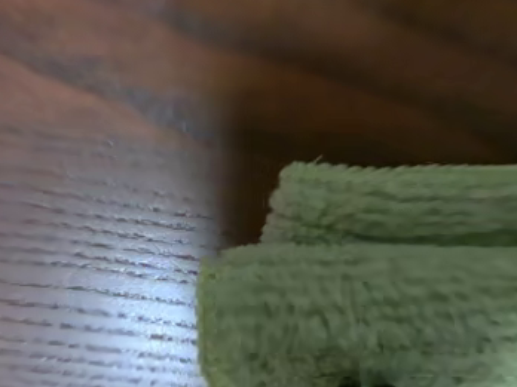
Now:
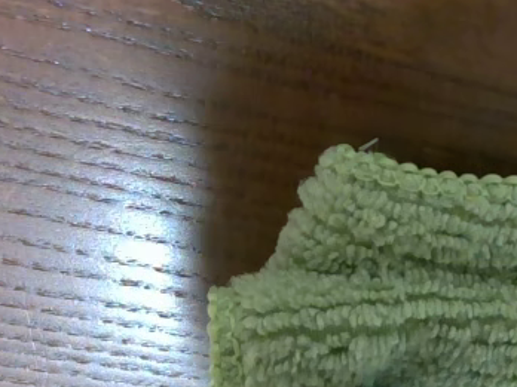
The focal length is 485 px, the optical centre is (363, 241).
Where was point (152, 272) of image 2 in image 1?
[174, 327]
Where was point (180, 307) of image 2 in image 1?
[195, 353]
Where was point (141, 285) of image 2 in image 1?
[166, 337]
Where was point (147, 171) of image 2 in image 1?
[171, 252]
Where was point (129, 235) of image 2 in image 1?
[157, 299]
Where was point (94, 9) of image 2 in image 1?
[134, 145]
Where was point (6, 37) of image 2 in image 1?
[73, 167]
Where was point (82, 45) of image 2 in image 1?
[126, 169]
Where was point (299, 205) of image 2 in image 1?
moved
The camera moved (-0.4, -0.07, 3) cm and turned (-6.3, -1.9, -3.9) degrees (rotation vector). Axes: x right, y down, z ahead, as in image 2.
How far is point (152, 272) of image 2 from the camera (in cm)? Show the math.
Same point in image 1: (174, 327)
Lens distortion: small
With the camera's turn undone = (174, 327) rotated by (6.3, 1.9, 3.9) degrees = (191, 260)
Disparity in x = 191 - 152 = 39 px
Pixels from centre = 191 - 363 = -172 px
Depth = (focal length * move right - pixels from centre * move ahead) / disparity = (485 * (-0.4) - (-172) * 3) / 39 = (-194 - (-516)) / 39 = 322 / 39 = 8.3 cm
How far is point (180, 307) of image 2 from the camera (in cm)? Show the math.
Same point in image 1: (195, 353)
Lens distortion: small
With the camera's turn undone = (195, 353) rotated by (6.3, 1.9, 3.9) degrees = (210, 286)
Disparity in x = 210 - 180 = 30 px
Pixels from centre = 210 - 363 = -153 px
Depth = (focal length * move right - pixels from centre * move ahead) / disparity = (485 * (-0.4) - (-153) * 3) / 30 = (-194 - (-459)) / 30 = 265 / 30 = 8.8 cm
